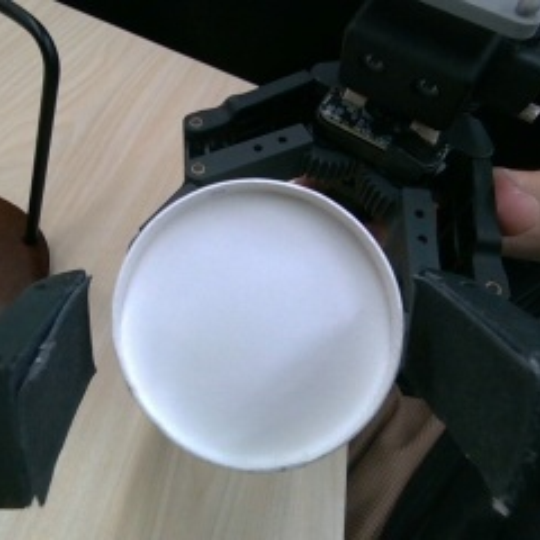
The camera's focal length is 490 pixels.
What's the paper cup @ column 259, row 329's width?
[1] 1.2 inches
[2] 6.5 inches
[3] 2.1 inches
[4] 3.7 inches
3

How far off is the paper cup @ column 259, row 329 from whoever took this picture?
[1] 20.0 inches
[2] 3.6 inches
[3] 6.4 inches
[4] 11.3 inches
2

